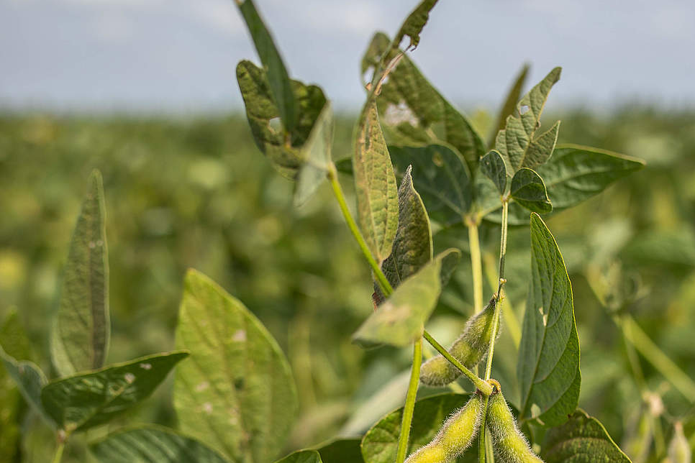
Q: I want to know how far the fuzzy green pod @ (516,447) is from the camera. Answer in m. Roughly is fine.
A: 0.40 meters
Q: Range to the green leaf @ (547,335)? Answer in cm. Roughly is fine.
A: 44 centimeters
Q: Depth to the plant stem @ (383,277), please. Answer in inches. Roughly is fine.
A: 16 inches
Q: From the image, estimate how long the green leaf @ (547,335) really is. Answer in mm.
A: 87 millimeters
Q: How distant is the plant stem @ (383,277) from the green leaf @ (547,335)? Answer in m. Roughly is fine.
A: 0.08 meters
